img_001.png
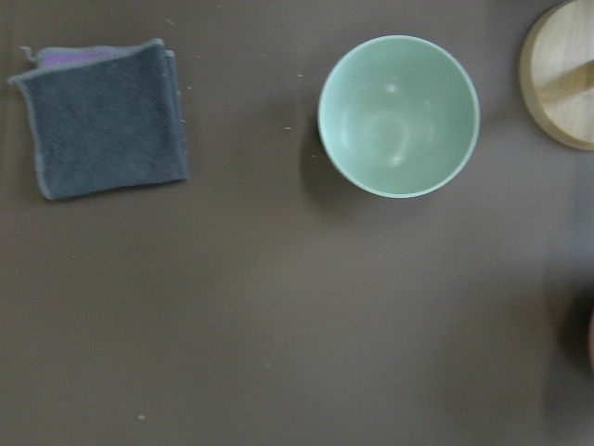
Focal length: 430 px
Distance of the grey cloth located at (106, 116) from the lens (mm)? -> 375 millimeters
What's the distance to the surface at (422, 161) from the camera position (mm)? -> 388 millimeters
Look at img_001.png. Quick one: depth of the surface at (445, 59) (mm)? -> 360 millimeters
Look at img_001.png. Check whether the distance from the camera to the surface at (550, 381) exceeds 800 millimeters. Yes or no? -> No
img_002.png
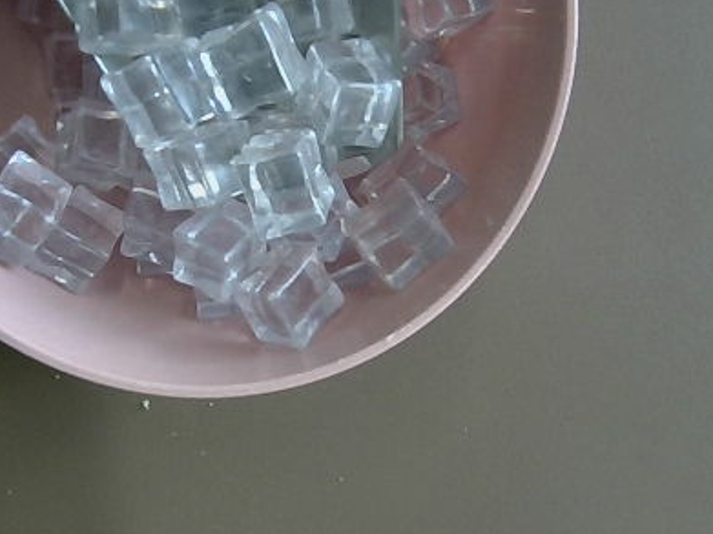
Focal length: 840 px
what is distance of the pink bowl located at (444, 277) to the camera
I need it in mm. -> 246 millimeters
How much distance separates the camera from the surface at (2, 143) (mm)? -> 257 millimeters
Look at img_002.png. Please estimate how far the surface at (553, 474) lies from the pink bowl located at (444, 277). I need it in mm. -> 149 millimeters
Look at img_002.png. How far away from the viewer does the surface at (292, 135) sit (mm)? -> 235 millimeters
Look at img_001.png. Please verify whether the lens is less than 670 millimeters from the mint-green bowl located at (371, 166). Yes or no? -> Yes
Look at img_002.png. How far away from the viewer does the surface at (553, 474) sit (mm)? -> 356 millimeters
